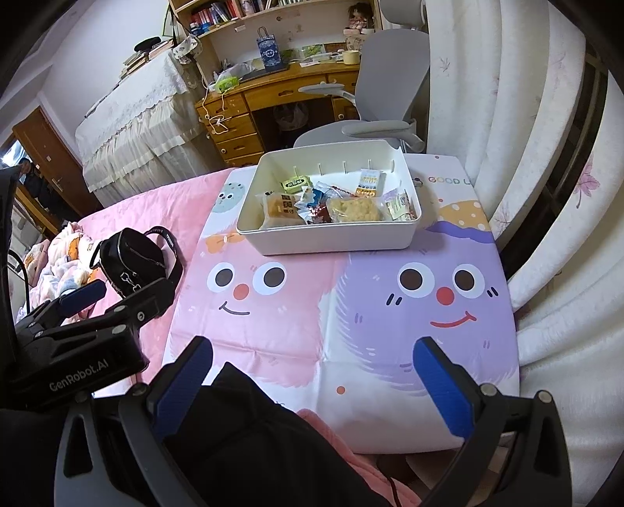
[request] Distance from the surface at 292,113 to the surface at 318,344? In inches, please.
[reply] ~65.7 in
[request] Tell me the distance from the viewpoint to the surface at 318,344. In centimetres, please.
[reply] Looks like 36.0 cm.
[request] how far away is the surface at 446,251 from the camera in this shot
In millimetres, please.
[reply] The camera is 390 mm from the surface at 446,251.
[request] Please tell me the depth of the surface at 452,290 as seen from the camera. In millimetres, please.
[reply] I'd say 353 mm.
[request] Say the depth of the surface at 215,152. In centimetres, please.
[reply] Approximately 148.5 cm.
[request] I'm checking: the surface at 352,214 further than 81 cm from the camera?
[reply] No.
